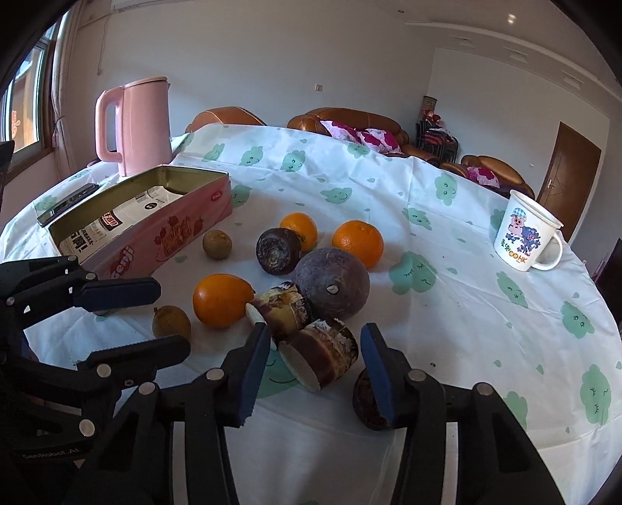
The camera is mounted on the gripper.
<question>Judging by depth only, is the surface at 165,349 nearer to the viewer than the surface at 285,110? Return a boolean.</question>
<answer>True</answer>
<question>Can you tell how far the surface at 451,282 is from the camera?</question>
<answer>The camera is 0.210 m from the surface at 451,282.</answer>
<question>Which one's further back, the surface at 388,129 or the surface at 205,130?</question>
<answer>The surface at 388,129, it's more distant.</answer>
<question>Depth of the surface at 437,451 from the viewer?</question>
<answer>It's roughly 0.042 m from the lens.</answer>
<question>What's the distance to the surface at 331,453 from the camera position?</question>
<answer>The surface at 331,453 sits about 0.095 m away.</answer>
